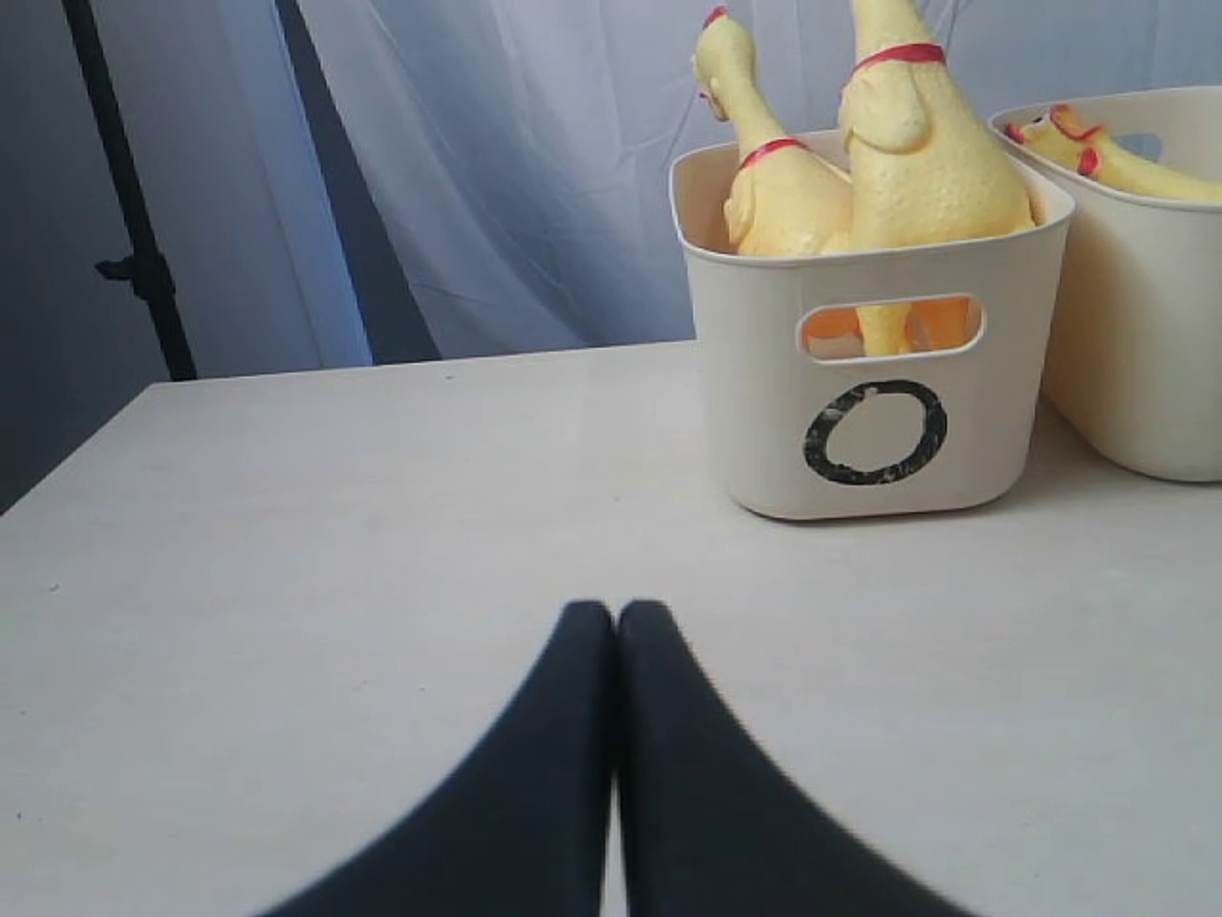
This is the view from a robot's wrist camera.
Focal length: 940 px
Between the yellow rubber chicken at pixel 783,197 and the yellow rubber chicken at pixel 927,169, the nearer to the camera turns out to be the yellow rubber chicken at pixel 927,169.
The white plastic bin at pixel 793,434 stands 0.141 m high.
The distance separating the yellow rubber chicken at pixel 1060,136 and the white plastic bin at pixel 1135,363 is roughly 0.175 m.
